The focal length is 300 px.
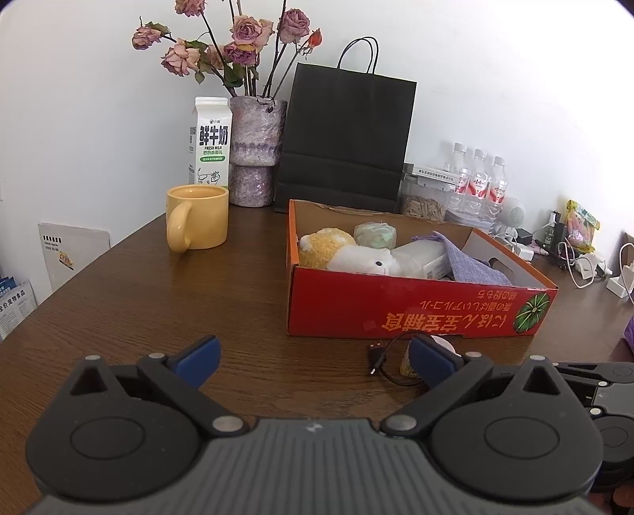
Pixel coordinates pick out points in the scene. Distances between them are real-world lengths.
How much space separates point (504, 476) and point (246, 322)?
256 mm

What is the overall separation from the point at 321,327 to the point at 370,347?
47 millimetres

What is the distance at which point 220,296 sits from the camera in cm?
30.5

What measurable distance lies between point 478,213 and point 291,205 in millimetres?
525

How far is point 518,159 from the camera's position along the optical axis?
25.26 inches

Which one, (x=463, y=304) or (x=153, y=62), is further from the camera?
(x=153, y=62)

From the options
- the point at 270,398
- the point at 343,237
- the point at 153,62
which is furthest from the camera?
the point at 153,62

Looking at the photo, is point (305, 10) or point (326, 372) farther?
point (305, 10)

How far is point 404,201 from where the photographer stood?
2.010 feet

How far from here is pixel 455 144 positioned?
62.3cm

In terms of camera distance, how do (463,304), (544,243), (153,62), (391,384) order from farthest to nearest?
1. (544,243)
2. (153,62)
3. (463,304)
4. (391,384)

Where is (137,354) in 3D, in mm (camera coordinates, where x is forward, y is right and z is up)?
(204, -146, -74)

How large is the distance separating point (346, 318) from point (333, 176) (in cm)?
40.5

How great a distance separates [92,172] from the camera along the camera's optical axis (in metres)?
0.687

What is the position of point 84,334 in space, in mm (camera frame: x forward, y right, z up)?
(205, -211, -64)

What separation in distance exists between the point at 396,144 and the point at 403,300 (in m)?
0.417

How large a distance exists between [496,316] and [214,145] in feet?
1.782

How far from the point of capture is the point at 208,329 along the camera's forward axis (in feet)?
0.829

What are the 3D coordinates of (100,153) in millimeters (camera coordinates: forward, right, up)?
(665, -637, 329)

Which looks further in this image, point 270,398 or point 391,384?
point 391,384

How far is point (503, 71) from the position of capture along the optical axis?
54.3cm

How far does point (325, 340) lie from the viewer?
0.863 feet

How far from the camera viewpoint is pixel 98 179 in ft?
2.287
